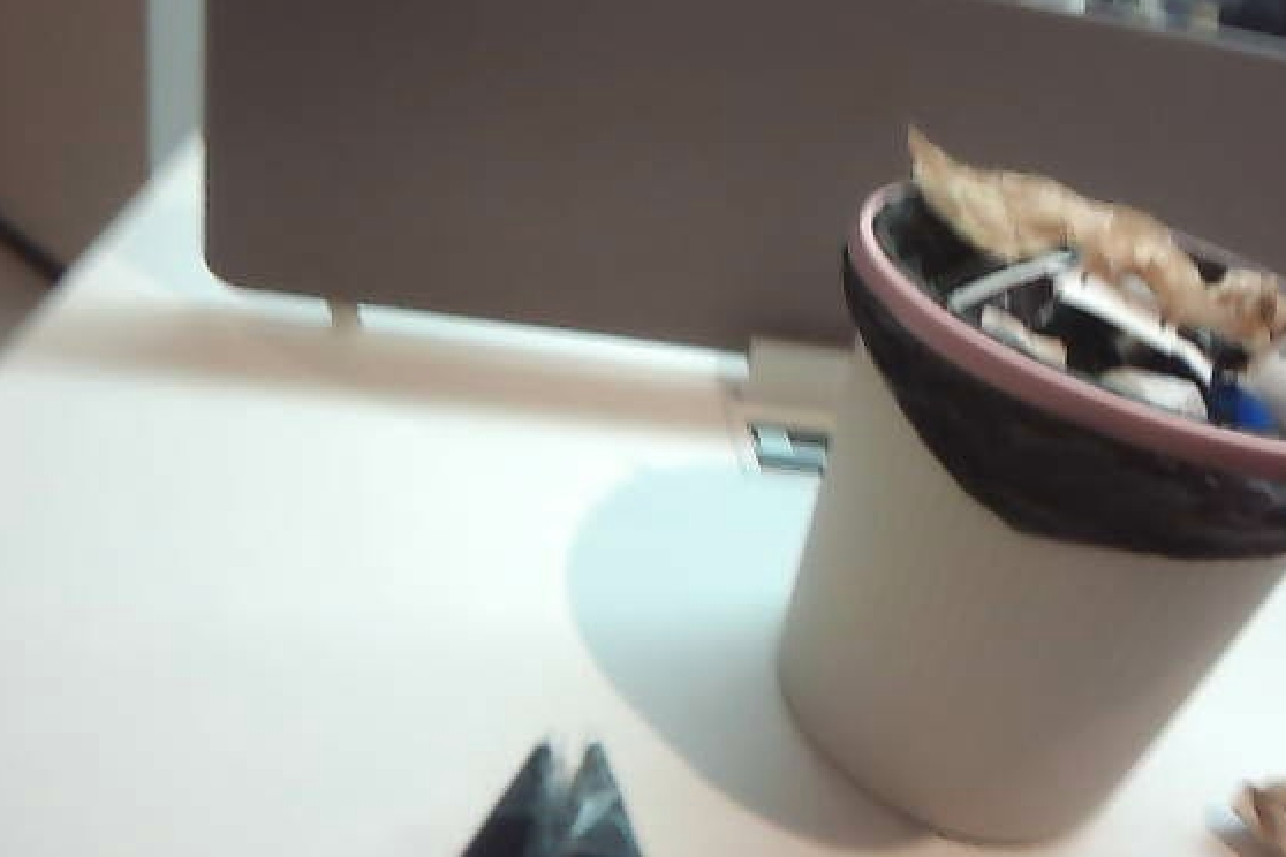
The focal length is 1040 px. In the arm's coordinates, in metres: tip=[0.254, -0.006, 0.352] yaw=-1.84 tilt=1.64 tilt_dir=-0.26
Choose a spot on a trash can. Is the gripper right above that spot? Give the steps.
Trash can: pixel (1038, 549)
Spot straight below the gripper: below the picture
Offset right in the picture ~ 0.184 m
Offset up in the picture ~ 0.276 m
Picture right, in the arm's axes = (cos(yaw), sin(yaw)) = (cos(-1.84), sin(-1.84)) = (-0.266, -0.964)
Picture up, in the arm's axes = (-sin(yaw), cos(yaw)) = (0.964, -0.266)
Move = offset right * picture right + offset up * picture up = 0.184 * (-0.266, -0.964) + 0.276 * (0.964, -0.266) = (0.217, -0.251) m
Target = tip + move = (0.254, -0.006) + (0.217, -0.251) = (0.471, -0.257) m
Distance to move = sqrt(0.217**2 + (-0.251)**2) = 0.332 m
Lined up (within 0.02 m)? 0.332 >= 0.02, so no
